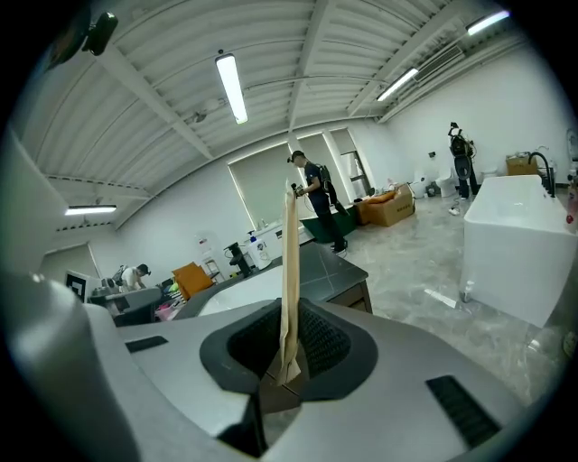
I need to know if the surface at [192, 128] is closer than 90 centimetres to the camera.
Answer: no
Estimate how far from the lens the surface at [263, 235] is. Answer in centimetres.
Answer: ~271.9 centimetres
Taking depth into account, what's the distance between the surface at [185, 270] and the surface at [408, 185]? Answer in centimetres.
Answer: ~420.5 centimetres
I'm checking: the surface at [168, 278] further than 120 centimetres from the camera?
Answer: yes
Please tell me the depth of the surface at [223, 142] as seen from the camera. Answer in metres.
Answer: ~2.530 metres
